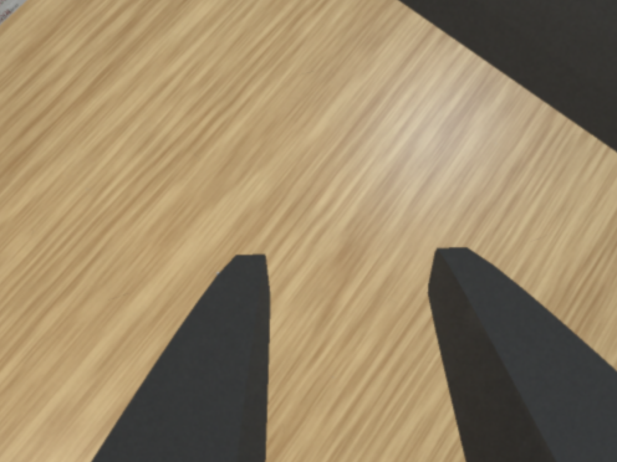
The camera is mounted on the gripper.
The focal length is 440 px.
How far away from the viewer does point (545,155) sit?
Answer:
approximately 0.437 metres
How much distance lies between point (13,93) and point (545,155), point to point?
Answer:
approximately 0.512 metres
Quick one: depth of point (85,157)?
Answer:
approximately 0.400 metres
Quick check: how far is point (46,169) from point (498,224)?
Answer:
approximately 0.419 metres
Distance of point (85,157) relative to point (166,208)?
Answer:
approximately 0.088 metres
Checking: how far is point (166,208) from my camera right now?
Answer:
approximately 0.397 metres
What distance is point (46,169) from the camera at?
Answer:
approximately 0.395 metres
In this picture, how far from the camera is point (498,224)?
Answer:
approximately 0.419 metres
